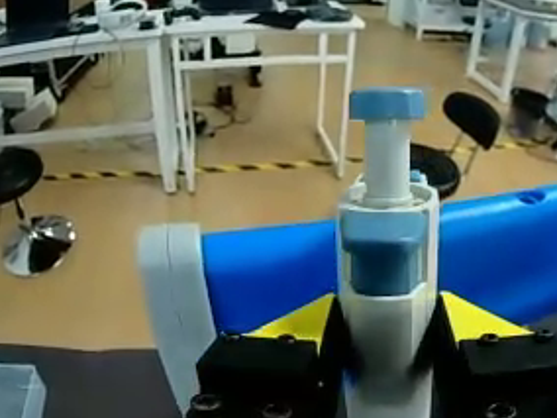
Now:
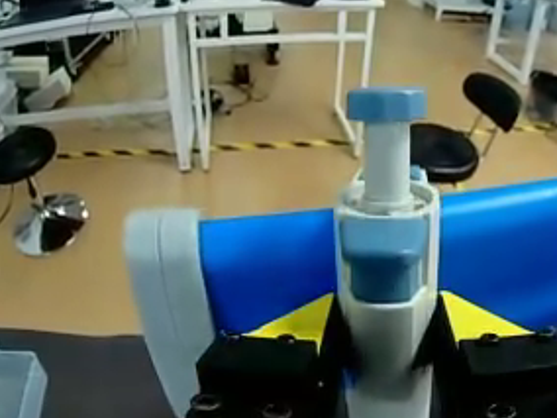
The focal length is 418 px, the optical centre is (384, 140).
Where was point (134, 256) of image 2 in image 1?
[145, 263]
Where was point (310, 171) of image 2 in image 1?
[295, 192]
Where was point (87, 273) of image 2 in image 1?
[75, 295]
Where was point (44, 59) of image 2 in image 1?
[29, 80]
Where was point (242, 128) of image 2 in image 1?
[225, 150]
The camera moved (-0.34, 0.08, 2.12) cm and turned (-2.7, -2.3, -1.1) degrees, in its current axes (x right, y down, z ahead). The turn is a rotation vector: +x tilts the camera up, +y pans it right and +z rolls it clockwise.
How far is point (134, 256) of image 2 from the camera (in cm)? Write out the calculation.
Same point in image 1: (145, 263)
Lens distortion: too large to triangulate
Estimated depth ~ 8.9 cm
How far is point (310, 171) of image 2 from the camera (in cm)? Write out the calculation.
Same point in image 1: (295, 192)
Lens distortion: small
With the camera's turn undone = (295, 192) rotated by (2.7, 2.3, 1.1) degrees = (312, 170)
Disparity in x = 312 - 310 = 2 px, too small to triangulate
Estimated depth ~ 184.1 cm
